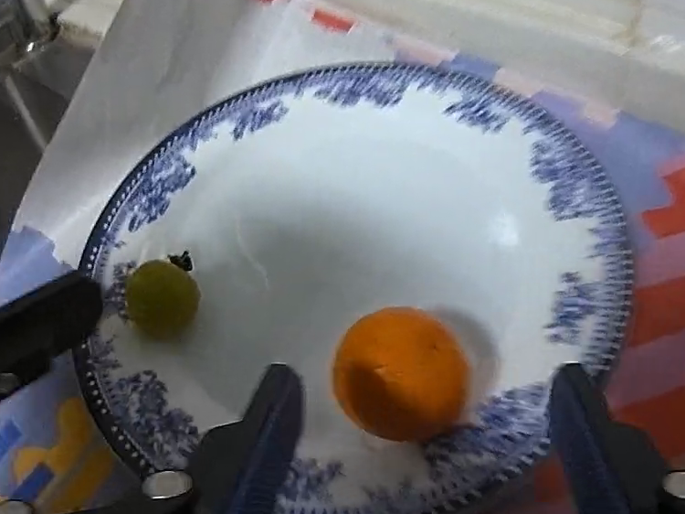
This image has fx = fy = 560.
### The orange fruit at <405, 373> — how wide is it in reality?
Best guess: 4.0 cm.

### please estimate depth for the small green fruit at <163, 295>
About 18.8 cm from the camera.

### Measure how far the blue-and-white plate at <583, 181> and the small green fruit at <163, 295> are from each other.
I get 17.0 cm.

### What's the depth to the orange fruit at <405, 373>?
I'd estimate 15.1 cm.

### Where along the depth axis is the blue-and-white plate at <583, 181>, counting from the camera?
Around 22.4 cm.

